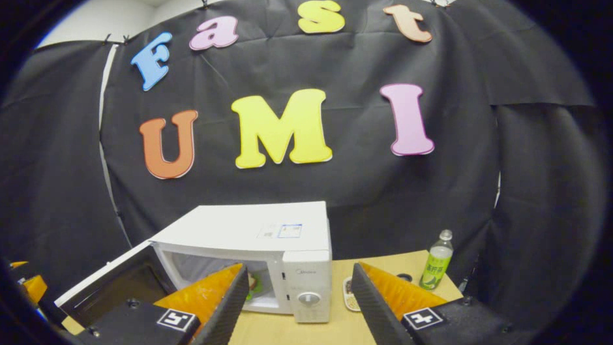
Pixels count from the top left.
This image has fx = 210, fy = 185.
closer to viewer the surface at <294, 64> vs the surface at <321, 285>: The surface at <321, 285>.
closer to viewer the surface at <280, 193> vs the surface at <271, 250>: The surface at <271, 250>.
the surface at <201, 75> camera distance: 0.690m.
